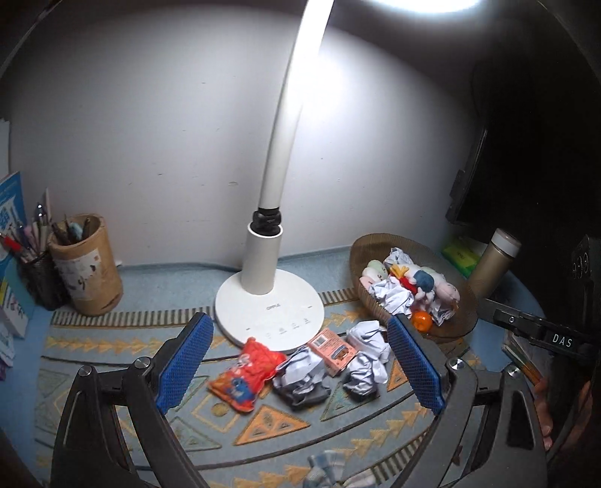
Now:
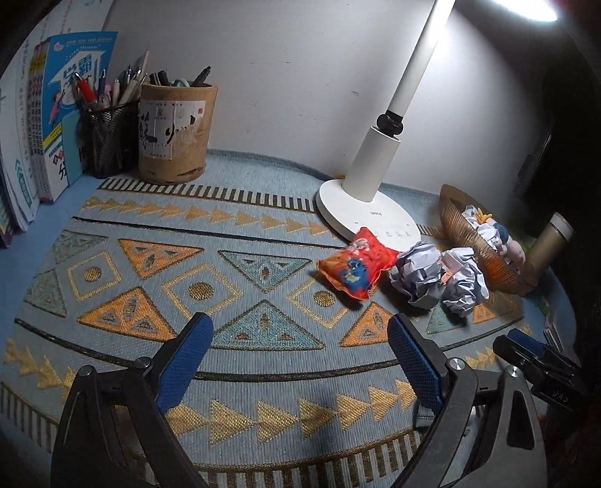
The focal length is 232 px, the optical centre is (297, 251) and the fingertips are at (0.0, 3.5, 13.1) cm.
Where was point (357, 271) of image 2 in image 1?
[240, 388]
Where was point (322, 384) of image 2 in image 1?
[223, 471]
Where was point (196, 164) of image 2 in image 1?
[112, 295]
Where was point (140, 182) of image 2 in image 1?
[78, 314]
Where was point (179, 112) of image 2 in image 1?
[80, 266]
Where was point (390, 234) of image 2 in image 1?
[284, 330]
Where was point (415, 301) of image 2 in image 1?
[299, 402]
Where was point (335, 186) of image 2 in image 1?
[233, 283]
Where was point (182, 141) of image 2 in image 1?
[93, 286]
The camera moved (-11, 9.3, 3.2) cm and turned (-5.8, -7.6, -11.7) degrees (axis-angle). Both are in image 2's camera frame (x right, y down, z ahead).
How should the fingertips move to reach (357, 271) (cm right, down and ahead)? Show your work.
In image 1: (240, 388)
Lens distortion: too large to triangulate
Depth: about 19.8 cm
Right of the camera = (x - centre x) * depth / focal length = (357 - 297) * 19.8 / 232 = 5.1 cm
Down from the camera = (y - centre y) * depth / focal length = (271 - 251) * 19.8 / 232 = 1.7 cm
From the fingertips = (right, down, depth) - fingertips = (5.1, 1.7, 19.8) - (0.0, 3.5, 13.1) = (5.1, -1.8, 6.7) cm
If I closed now, would that point be between the fingertips? no
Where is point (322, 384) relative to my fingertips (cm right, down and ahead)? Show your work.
In image 1: (223, 471)
Lens distortion: too large to triangulate
Depth: about 13.7 cm
Right of the camera: about 1.7 cm
Down from the camera: about 9.0 cm
From the fingertips = (right, down, depth) - fingertips = (1.7, 9.0, 13.7) - (0.0, 3.5, 13.1) = (1.7, 5.5, 0.6) cm
If I closed now, would that point be between the fingertips? no
